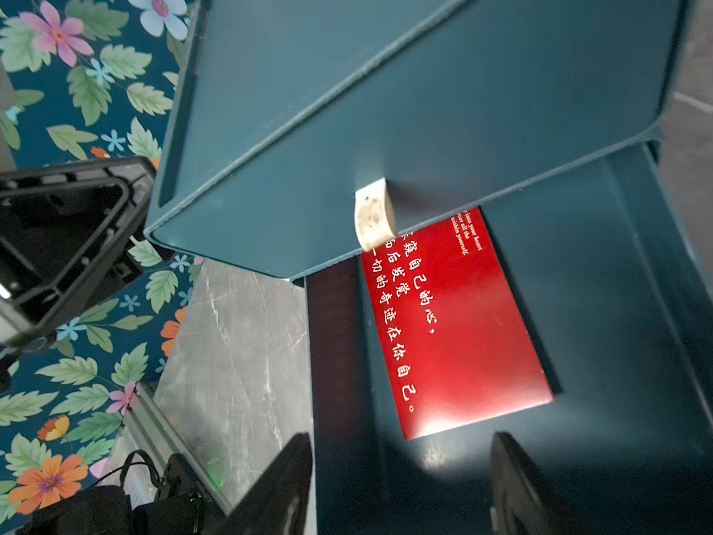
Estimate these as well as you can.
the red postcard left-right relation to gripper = right
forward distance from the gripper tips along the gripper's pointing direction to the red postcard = 3.9 in
